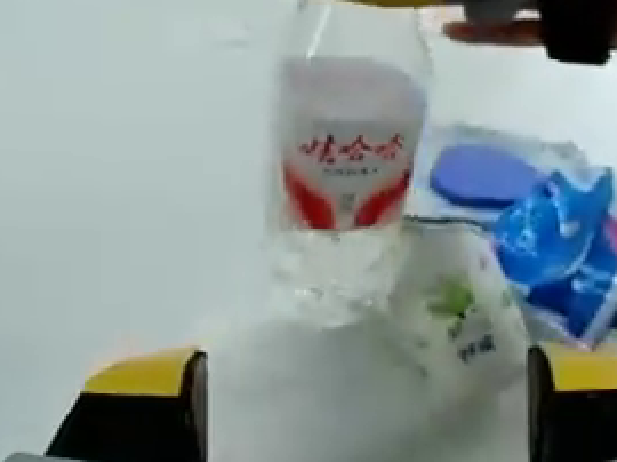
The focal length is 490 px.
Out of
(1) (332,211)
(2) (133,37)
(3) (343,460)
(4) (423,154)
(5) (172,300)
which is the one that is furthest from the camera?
(2) (133,37)

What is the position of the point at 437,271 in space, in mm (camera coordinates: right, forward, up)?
(61, 227, -20)

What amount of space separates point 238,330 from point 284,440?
0.068 metres

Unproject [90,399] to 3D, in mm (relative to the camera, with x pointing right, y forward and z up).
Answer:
(-44, 88, -36)

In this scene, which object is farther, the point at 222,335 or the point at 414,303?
the point at 222,335

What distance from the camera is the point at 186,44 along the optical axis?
0.501 metres

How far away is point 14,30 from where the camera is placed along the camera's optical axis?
0.491 meters

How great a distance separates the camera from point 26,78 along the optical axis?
416 mm

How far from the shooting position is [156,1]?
59.2cm

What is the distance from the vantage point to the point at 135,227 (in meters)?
0.306

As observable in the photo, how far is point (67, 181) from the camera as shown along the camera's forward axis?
0.326 metres

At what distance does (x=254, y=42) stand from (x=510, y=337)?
0.440 metres

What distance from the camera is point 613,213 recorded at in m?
0.310

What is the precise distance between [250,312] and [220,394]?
0.179 ft

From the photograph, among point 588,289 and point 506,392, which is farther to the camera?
point 588,289

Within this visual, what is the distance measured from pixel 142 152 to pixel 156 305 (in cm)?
14.5

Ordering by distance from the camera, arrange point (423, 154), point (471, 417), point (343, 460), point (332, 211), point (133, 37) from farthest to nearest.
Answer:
point (133, 37) > point (423, 154) > point (471, 417) > point (343, 460) > point (332, 211)

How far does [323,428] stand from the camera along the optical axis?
0.227 meters

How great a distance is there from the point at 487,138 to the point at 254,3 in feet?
1.288

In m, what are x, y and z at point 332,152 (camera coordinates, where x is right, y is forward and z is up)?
(0.008, 0.153, 0.025)

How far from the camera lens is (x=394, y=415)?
0.772 feet

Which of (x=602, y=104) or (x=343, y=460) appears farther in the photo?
(x=602, y=104)

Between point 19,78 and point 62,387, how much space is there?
345 millimetres
